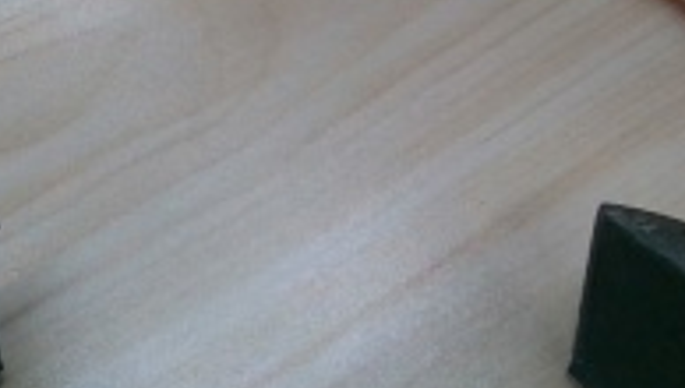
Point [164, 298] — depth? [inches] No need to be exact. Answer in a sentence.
From where the picture was taken, point [164, 298] is about 4 inches away.
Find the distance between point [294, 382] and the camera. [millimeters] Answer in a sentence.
The distance from the camera to point [294, 382] is 103 millimeters.
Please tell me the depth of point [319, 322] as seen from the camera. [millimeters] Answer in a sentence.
Seen from the camera, point [319, 322] lies at a depth of 108 millimeters.
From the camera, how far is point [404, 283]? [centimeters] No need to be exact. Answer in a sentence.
Point [404, 283] appears at a camera distance of 11 centimeters.
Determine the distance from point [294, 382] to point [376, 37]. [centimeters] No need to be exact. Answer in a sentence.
The distance separating point [294, 382] and point [376, 37] is roughly 6 centimeters.
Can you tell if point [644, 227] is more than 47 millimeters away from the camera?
yes
